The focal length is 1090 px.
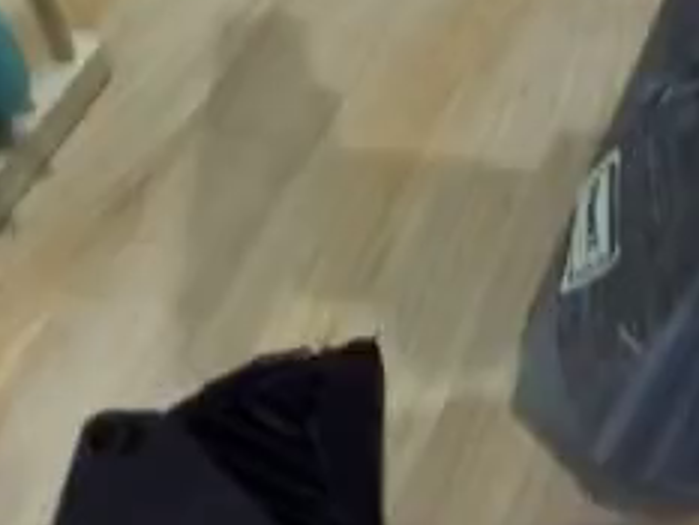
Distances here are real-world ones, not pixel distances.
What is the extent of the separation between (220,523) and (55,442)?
0.202 m

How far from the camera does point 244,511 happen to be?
122mm

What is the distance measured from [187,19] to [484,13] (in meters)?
0.111

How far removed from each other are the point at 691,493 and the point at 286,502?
17.1cm

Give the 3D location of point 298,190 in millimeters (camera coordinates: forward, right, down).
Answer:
(360, -17, -24)

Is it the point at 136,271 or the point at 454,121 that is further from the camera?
the point at 454,121

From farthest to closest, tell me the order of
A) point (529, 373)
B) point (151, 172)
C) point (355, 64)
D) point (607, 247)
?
point (355, 64)
point (151, 172)
point (529, 373)
point (607, 247)

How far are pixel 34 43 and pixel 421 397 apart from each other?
0.206m

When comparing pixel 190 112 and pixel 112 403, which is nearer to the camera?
pixel 112 403

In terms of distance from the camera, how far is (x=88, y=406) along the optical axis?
31.5 cm

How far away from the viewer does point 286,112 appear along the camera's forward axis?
0.381 m

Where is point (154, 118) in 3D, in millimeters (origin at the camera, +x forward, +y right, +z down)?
(383, -67, -50)

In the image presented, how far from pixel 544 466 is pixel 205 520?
0.189 meters

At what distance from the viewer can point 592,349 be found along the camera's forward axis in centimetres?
27.2

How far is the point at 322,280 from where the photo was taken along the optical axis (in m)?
0.337

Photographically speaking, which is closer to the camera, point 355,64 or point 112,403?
point 112,403

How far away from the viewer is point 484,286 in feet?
1.091

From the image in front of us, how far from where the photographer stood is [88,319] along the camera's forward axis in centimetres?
33.3

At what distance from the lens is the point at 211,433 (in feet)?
0.453

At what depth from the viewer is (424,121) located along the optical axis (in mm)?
375

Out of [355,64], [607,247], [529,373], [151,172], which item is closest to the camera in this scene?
[607,247]

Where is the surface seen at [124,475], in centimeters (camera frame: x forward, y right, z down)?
(12.9, -2.6, 2.5)

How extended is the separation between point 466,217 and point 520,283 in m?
0.030
